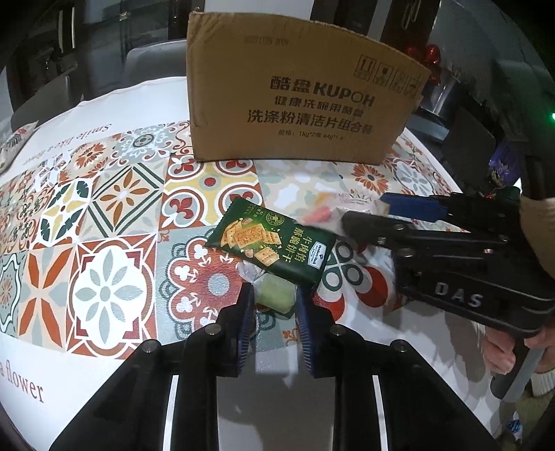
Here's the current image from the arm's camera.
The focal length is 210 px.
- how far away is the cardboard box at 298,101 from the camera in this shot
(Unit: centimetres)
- 15.9 cm.
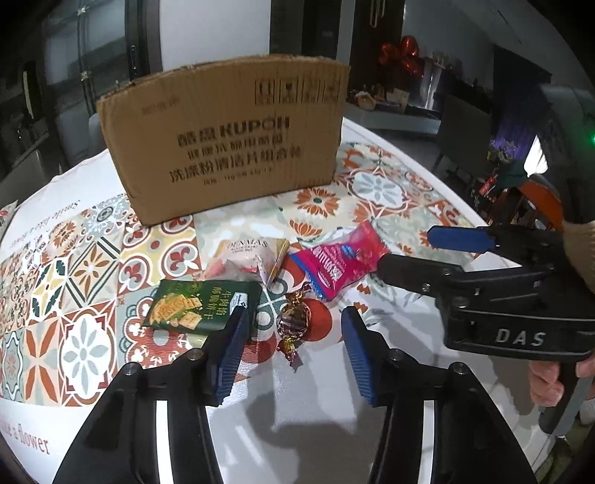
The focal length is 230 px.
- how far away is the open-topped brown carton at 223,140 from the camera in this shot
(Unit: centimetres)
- 18.0 cm.
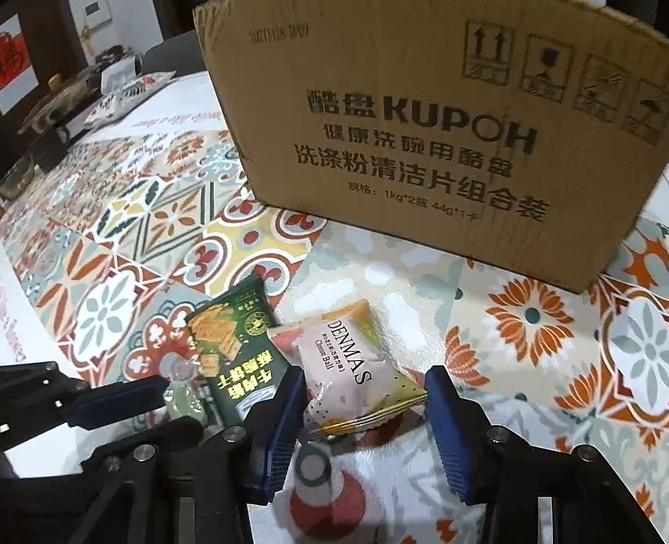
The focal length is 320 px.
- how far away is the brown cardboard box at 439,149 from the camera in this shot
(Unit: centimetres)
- 12.6 cm.
